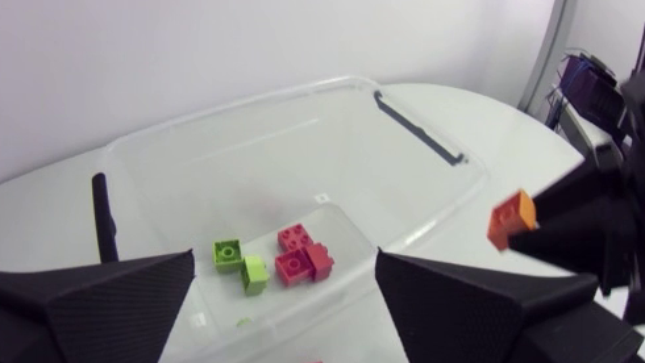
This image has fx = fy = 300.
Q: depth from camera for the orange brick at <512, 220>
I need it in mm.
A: 161 mm or so.
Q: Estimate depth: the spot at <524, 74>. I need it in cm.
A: I'd estimate 108.8 cm.
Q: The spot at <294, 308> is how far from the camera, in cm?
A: That's 13.4 cm.
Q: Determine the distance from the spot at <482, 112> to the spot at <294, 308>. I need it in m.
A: ~0.746 m
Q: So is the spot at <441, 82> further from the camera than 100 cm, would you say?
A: Nope.
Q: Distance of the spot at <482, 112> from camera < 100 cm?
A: Yep.
